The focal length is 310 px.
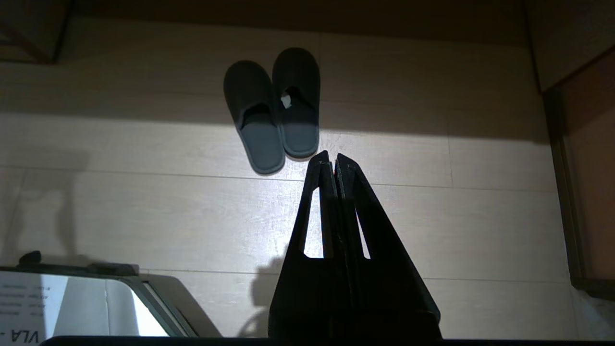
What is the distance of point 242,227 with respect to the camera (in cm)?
65.3

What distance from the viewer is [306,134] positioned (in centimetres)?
69.0

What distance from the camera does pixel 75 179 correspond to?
2.153 ft

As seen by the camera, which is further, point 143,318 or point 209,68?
point 209,68

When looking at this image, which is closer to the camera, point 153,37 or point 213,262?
point 213,262

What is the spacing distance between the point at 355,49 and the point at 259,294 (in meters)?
0.615

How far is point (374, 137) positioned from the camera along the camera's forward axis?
72.2 cm

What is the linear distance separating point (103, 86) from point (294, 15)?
49.1 cm

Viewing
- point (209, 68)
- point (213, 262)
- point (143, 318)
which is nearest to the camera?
point (143, 318)

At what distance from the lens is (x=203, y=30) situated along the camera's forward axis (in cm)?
76.7

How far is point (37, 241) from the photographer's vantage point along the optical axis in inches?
24.36

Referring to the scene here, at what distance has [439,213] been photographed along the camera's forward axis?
0.685 meters

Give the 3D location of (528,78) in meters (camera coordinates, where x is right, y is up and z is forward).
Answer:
(0.561, 0.244, 0.786)

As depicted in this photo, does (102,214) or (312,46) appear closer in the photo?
(102,214)

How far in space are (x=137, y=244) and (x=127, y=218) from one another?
59 mm

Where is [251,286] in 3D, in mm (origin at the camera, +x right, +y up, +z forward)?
(-117, -227, 624)

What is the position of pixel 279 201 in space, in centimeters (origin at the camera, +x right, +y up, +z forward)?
(-6.4, -5.9, 67.2)

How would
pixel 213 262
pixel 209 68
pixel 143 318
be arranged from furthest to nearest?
1. pixel 209 68
2. pixel 213 262
3. pixel 143 318

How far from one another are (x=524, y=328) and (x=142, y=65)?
102.6 cm

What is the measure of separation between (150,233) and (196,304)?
0.174m

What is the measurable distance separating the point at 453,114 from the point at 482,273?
1.210 feet

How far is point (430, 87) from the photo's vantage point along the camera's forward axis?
0.763 meters

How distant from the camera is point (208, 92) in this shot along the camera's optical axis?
725mm
